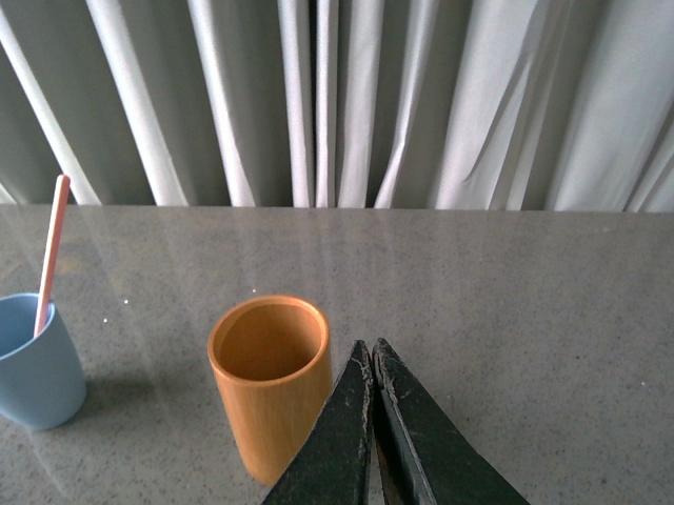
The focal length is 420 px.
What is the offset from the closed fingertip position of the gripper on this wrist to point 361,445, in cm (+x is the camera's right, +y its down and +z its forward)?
(-0.4, 0.7, -3.4)

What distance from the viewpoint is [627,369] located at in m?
0.41

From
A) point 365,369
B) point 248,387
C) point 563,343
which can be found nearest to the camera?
point 365,369

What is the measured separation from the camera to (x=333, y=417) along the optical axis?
72 millimetres

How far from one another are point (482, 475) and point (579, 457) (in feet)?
1.16

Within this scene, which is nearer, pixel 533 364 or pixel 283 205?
pixel 533 364

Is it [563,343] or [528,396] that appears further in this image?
[563,343]

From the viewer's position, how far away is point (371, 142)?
0.59 metres

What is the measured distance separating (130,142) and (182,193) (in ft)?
0.39

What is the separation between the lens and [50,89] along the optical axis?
1.891 feet

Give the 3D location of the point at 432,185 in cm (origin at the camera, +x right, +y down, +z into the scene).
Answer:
(15.2, -11.3, 66.8)

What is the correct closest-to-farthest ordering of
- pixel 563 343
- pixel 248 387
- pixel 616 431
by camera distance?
pixel 248 387
pixel 616 431
pixel 563 343

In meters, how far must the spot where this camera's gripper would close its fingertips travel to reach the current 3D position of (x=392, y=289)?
0.41

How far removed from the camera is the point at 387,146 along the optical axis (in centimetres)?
61.6

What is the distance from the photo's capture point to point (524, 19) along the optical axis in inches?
18.51

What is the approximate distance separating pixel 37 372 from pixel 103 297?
197 millimetres

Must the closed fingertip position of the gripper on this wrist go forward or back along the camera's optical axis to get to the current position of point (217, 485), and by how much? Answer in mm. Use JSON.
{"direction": "forward", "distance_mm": 224}

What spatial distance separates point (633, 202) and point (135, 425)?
2.358 ft

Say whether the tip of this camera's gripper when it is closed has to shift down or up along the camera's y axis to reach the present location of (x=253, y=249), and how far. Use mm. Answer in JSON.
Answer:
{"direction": "up", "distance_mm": 32}

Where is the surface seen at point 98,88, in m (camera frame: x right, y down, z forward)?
(-0.353, -0.249, 0.615)

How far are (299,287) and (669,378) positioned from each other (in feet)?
1.28

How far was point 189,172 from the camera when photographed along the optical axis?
66.3 centimetres

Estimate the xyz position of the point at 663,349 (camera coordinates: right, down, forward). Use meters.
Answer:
(0.336, 0.096, 0.427)

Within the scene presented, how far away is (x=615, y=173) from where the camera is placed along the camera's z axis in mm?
595

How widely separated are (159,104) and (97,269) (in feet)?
0.80

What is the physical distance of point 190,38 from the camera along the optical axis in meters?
0.56
